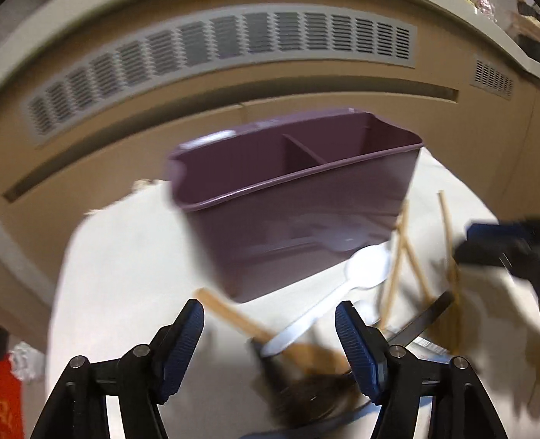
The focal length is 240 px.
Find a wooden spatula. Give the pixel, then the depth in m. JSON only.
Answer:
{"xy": [244, 322], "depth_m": 0.169}

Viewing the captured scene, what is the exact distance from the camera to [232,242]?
138mm

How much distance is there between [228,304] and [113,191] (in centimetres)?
26.3

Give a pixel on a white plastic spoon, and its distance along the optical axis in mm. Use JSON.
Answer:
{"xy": [347, 286], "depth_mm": 186}

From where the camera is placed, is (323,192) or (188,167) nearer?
(323,192)

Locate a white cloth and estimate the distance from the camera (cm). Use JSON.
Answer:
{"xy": [121, 272], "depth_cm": 21.5}

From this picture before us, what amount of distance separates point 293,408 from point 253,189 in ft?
0.457

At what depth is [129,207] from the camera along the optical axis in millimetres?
294

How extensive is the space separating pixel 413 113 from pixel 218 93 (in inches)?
12.93

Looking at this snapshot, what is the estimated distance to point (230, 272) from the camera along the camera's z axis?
0.156 meters

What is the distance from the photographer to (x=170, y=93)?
24.5 centimetres

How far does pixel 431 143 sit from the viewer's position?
1.281ft

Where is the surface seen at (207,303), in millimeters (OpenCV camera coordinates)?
(-52, 69, 182)

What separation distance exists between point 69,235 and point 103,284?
0.722ft

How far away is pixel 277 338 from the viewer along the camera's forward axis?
158 mm

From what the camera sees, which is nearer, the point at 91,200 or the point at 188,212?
the point at 188,212

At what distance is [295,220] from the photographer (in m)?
0.148

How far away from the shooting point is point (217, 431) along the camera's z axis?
4.29 inches

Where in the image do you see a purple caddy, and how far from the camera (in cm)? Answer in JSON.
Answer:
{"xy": [298, 210], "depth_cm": 14.4}

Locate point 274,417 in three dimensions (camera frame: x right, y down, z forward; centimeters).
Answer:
(0.3, 12.7, 11.4)

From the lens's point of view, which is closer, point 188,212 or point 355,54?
point 188,212
